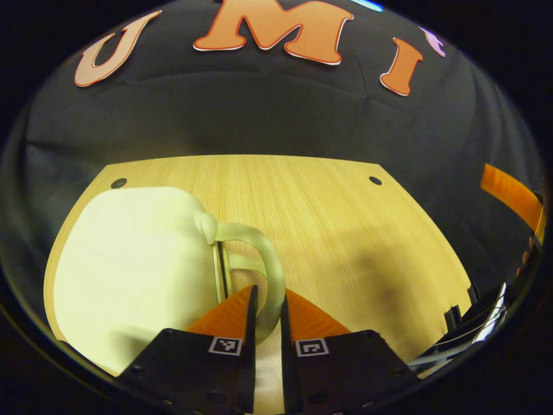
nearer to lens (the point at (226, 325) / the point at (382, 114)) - The point at (226, 325).
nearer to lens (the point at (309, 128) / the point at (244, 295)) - The point at (244, 295).
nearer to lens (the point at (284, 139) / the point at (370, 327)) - The point at (370, 327).
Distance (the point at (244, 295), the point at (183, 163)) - 0.462 m.
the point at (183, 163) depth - 0.457 m.
